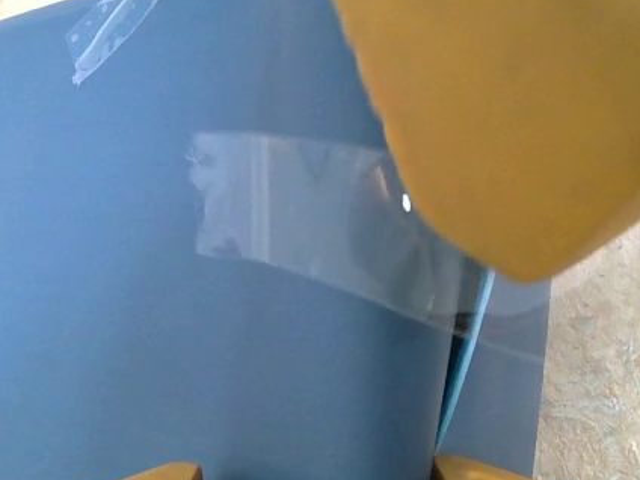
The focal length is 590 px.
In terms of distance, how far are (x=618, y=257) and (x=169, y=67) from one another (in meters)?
0.111

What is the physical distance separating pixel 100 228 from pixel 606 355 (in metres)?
0.116

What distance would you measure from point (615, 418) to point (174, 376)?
0.098 m

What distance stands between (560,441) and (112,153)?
119 millimetres

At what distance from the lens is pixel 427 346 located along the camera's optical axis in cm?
8.2

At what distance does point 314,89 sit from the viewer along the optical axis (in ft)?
0.318

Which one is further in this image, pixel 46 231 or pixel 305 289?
pixel 46 231

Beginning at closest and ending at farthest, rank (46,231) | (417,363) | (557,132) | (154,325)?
(557,132) → (417,363) → (154,325) → (46,231)

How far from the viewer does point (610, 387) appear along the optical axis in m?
0.134

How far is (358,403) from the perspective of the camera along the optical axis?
8.1 cm

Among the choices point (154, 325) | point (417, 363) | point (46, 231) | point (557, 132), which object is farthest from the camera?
point (46, 231)

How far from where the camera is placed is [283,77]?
0.102 metres

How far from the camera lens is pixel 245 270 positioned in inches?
3.82

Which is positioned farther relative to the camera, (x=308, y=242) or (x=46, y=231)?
(x=46, y=231)

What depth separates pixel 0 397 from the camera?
12.3 centimetres

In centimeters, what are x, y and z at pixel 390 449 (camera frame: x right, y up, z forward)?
(0.9, -2.8, 7.8)

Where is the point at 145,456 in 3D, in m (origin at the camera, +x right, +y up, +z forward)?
(-0.030, -0.038, 0.100)

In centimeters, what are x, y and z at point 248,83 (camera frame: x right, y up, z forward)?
(-1.3, 2.8, 10.6)

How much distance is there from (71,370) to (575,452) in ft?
0.367

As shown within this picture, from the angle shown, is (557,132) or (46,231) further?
(46,231)

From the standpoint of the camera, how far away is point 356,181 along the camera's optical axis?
0.089m

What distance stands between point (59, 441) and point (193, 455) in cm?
3.5

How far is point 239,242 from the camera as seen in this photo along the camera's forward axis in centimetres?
9.9
